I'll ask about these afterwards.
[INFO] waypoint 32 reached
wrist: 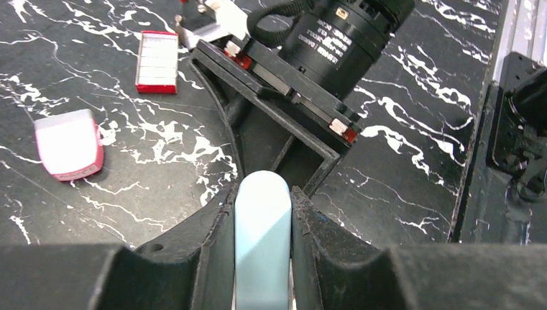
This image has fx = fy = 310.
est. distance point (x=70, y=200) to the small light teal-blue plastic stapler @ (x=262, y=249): 8.0 inches
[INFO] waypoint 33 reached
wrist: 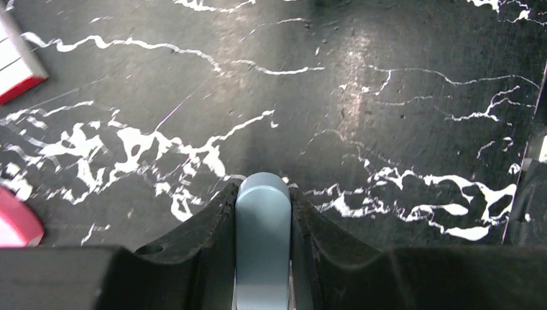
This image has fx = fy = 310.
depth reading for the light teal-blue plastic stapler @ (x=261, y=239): 4.6 inches
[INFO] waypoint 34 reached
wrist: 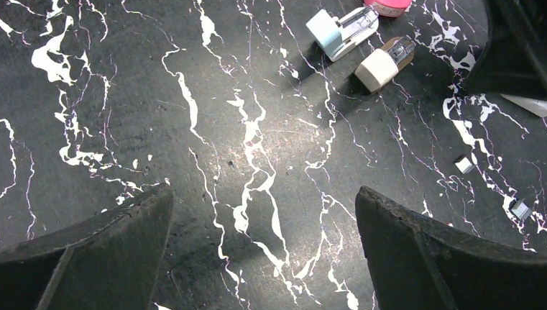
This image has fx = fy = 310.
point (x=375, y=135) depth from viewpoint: 10.8 inches
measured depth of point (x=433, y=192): 10.8 inches
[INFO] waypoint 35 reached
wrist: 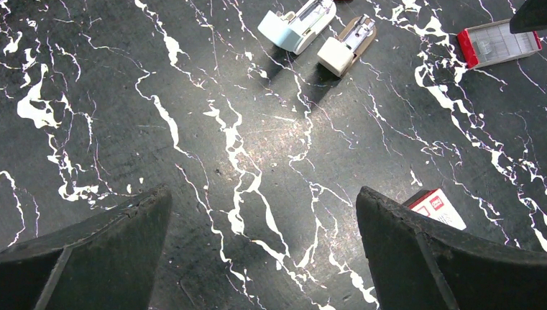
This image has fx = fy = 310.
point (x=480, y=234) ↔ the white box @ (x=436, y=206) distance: 2.2 inches
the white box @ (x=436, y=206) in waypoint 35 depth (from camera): 10.1 inches
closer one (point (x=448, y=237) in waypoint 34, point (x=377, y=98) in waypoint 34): Point (x=448, y=237) in waypoint 34
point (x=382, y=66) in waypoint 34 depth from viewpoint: 8.6 inches
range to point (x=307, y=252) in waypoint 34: 9.8 inches
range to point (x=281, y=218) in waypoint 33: 4.6 inches
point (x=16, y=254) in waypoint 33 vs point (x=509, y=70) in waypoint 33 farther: Point (x=509, y=70) in waypoint 33
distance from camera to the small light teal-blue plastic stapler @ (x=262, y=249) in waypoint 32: 4.6 inches
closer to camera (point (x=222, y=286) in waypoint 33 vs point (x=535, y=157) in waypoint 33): Point (x=222, y=286) in waypoint 33
